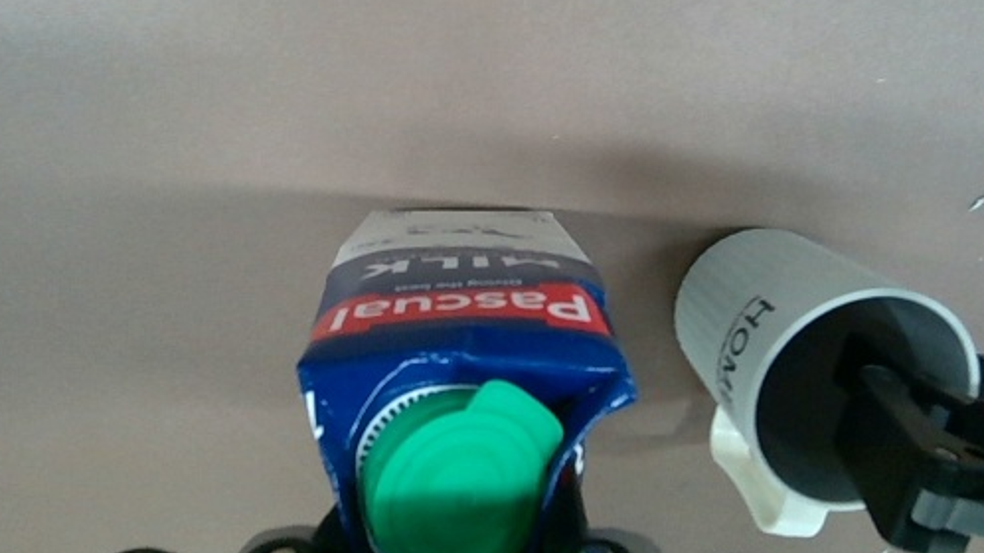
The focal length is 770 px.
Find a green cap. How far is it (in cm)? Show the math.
Pixel: (453, 476)
Endpoints: (368, 454), (535, 510)
Apparent size = sqrt((535 - 368)^2 + (510 - 454)^2) = 176 px
Physical size ≈ 2.8 cm
Distance = focal length * physical size / apparent size = 770 * 2.8 / 176 = 12.2 cm
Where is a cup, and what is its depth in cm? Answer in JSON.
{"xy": [769, 309], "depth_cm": 26.1}
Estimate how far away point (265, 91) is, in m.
0.304
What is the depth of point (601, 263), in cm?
33.4
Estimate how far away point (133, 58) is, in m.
0.297
